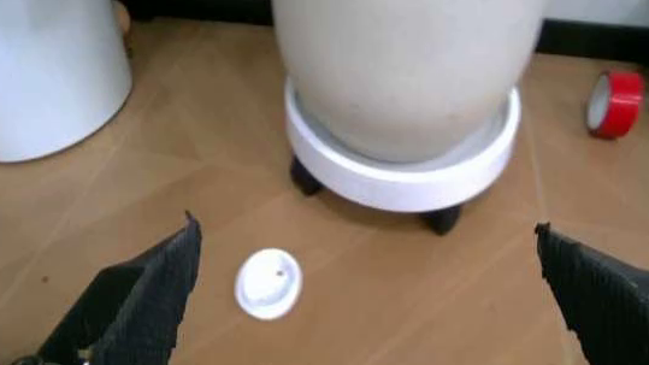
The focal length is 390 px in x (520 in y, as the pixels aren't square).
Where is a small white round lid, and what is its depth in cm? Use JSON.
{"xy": [269, 283], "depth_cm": 57.9}
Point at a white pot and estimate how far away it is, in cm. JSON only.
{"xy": [408, 47], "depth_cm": 44.1}
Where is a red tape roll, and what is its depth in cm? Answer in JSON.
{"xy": [613, 101], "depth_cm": 69.9}
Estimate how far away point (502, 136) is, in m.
0.585
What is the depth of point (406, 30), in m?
0.431
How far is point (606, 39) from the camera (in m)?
0.888
